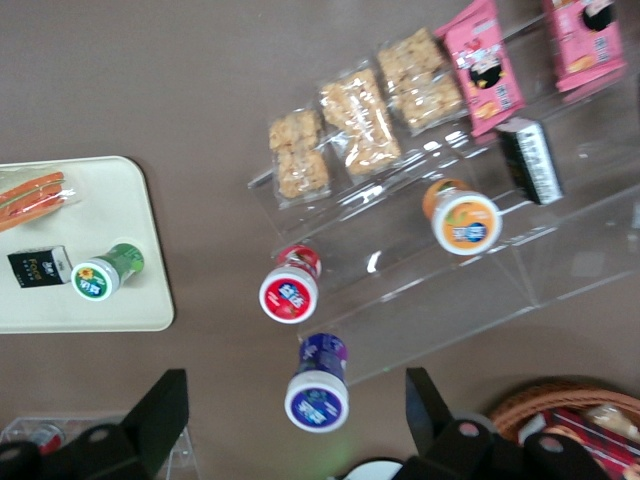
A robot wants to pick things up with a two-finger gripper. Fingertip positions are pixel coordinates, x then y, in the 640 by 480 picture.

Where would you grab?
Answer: [[492, 177], [562, 152]]

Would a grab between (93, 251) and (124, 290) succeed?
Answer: Yes

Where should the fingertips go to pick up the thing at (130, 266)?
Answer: [[88, 250], [124, 294]]

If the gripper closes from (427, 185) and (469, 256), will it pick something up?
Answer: Yes

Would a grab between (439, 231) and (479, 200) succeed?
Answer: No

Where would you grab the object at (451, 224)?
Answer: [[426, 242], [493, 188]]

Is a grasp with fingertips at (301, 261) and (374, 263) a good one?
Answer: No

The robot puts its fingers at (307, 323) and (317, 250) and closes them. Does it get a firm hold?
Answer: No

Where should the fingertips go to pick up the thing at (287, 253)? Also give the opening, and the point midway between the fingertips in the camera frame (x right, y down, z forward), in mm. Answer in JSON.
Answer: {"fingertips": [[258, 283], [328, 282]], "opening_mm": 72, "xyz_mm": [-32, 44, 396]}

